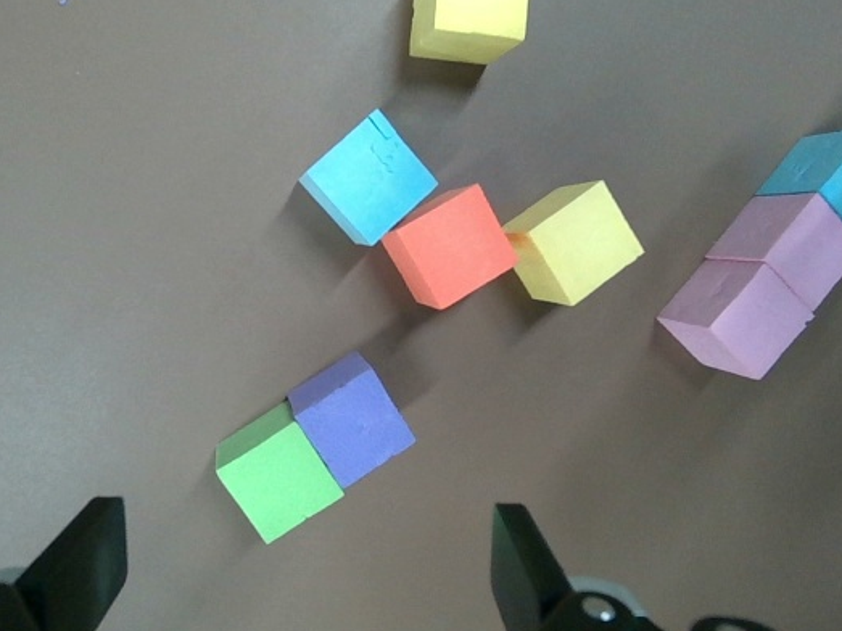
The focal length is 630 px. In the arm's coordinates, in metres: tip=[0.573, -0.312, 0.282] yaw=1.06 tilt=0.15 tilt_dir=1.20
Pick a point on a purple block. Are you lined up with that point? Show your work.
Purple block: at (346, 412)
Going straight down, the gripper lands at: (276, 361)
Error right in the image ≈ 0.042 m
Error up in the image ≈ -0.026 m
Image right, in the arm's axes = (cos(yaw), sin(yaw)) = (cos(1.06), sin(1.06)) = (0.489, 0.872)
Image up, in the arm's axes = (-sin(yaw), cos(yaw)) = (-0.872, 0.489)
Move = error right * image right + error up * image up = 0.042 * (0.489, 0.872) + (-0.026) * (-0.872, 0.489) = (0.043, 0.024) m
Target = tip + move = (0.573, -0.312) + (0.043, 0.024) = (0.616, -0.288) m
Length of the move = sqrt(0.043^2 + 0.024^2) = 0.049 m
Lined up (within 0.02 m)? 0.049 >= 0.02, so no
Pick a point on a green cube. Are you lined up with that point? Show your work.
Green cube: at (271, 469)
Going straight down, the gripper lands at: (276, 361)
Error right in the image ≈ -0.007 m
Error up in the image ≈ -0.060 m
Image right, in the arm's axes = (cos(yaw), sin(yaw)) = (cos(1.06), sin(1.06)) = (0.489, 0.872)
Image up, in the arm's axes = (-sin(yaw), cos(yaw)) = (-0.872, 0.489)
Move = error right * image right + error up * image up = -0.007 * (0.489, 0.872) + (-0.060) * (-0.872, 0.489) = (0.049, -0.035) m
Target = tip + move = (0.573, -0.312) + (0.049, -0.035) = (0.622, -0.347) m
Length of the move = sqrt(0.049^2 + (-0.035)^2) = 0.060 m
Lined up (within 0.02 m)? 0.060 >= 0.02, so no
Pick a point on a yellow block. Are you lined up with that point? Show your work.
Yellow block: at (572, 240)
Going straight down, the gripper lands at: (276, 361)
Error right in the image ≈ 0.195 m
Error up in the image ≈ 0.081 m
Image right, in the arm's axes = (cos(yaw), sin(yaw)) = (cos(1.06), sin(1.06)) = (0.489, 0.872)
Image up, in the arm's axes = (-sin(yaw), cos(yaw)) = (-0.872, 0.489)
Move = error right * image right + error up * image up = 0.195 * (0.489, 0.872) + 0.081 * (-0.872, 0.489) = (0.025, 0.210) m
Target = tip + move = (0.573, -0.312) + (0.025, 0.210) = (0.598, -0.102) m
Length of the move = sqrt(0.025^2 + 0.210^2) = 0.211 m
Lined up (within 0.02 m)? 0.211 >= 0.02, so no
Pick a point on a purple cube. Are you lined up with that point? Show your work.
Purple cube: at (792, 232)
Going straight down, the gripper lands at: (276, 361)
Error right in the image ≈ 0.366 m
Error up in the image ≈ 0.085 m
Image right, in the arm's axes = (cos(yaw), sin(yaw)) = (cos(1.06), sin(1.06)) = (0.489, 0.872)
Image up, in the arm's axes = (-sin(yaw), cos(yaw)) = (-0.872, 0.489)
Move = error right * image right + error up * image up = 0.366 * (0.489, 0.872) + 0.085 * (-0.872, 0.489) = (0.105, 0.361) m
Target = tip + move = (0.573, -0.312) + (0.105, 0.361) = (0.678, 0.049) m
Length of the move = sqrt(0.105^2 + 0.361^2) = 0.376 m
Lined up (within 0.02 m)? 0.376 >= 0.02, so no
